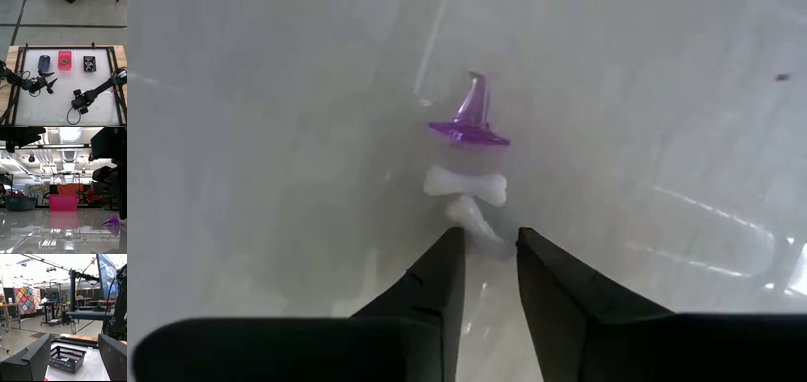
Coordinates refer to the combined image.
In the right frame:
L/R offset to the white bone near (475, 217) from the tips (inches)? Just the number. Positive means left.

0.3

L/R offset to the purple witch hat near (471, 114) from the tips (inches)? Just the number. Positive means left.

0.3

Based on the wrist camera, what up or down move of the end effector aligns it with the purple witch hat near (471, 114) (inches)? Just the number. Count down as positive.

-1.6

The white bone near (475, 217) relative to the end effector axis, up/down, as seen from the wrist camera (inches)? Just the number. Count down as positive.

-0.4

